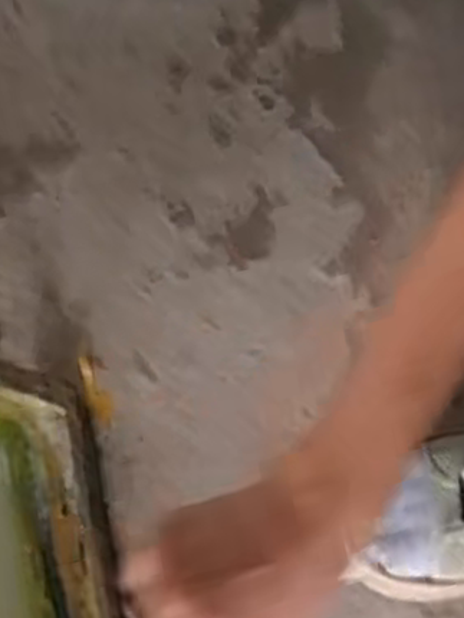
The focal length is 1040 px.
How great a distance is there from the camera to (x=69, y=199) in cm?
80.7

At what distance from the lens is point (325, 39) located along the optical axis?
871 millimetres

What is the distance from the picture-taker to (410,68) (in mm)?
865

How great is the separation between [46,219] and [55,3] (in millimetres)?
199

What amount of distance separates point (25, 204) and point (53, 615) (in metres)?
0.318

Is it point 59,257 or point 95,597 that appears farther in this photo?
point 59,257

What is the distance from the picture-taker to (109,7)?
884 mm

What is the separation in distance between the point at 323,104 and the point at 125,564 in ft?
1.285

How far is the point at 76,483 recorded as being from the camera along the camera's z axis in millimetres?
681

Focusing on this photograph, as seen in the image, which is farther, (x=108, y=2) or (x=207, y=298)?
(x=108, y=2)

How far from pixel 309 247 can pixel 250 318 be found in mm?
73

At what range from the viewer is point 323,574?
422 mm

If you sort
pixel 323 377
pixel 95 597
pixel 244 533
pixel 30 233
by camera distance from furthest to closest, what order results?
pixel 30 233 > pixel 323 377 > pixel 95 597 > pixel 244 533

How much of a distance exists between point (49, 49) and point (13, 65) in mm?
32

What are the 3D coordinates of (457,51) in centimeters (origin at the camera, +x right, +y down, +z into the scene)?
(19.3, -22.1, 87.0)

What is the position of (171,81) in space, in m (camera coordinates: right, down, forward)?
(-0.049, -0.186, 0.847)

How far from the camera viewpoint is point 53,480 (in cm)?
68.2

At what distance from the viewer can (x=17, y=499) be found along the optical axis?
2.207 ft

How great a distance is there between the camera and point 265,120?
2.686 feet

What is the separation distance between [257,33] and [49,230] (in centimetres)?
24.4

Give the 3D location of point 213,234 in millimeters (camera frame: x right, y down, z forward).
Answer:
(-14, -56, 783)

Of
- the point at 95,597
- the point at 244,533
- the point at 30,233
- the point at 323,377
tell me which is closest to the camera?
the point at 244,533
